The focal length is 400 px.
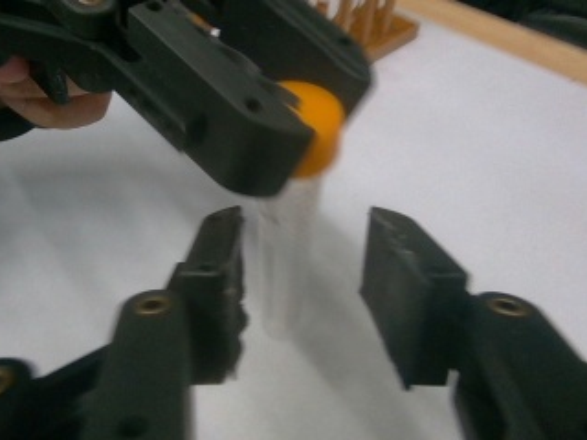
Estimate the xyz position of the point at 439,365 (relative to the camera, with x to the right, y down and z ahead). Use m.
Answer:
(0.029, 0.029, 0.081)

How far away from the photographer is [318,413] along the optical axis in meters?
0.199

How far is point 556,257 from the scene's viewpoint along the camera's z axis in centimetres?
25.9

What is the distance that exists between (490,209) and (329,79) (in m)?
0.226

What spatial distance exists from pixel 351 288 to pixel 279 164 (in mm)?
173

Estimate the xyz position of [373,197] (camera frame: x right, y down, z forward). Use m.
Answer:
(0.055, -0.016, 0.286)

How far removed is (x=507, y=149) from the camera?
1.045 ft

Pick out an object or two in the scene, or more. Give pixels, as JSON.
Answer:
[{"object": "cap", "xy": [321, 129]}]

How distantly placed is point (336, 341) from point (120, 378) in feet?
0.589

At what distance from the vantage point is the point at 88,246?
9.99 inches

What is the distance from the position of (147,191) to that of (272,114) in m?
0.232

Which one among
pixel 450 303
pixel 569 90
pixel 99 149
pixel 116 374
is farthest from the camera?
pixel 569 90

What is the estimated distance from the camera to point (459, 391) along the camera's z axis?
75 millimetres

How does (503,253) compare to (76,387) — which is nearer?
(76,387)

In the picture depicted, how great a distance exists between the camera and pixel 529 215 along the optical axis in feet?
0.915

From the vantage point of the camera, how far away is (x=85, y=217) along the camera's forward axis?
10.56 inches

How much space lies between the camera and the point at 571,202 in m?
0.287

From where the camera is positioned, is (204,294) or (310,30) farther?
(310,30)
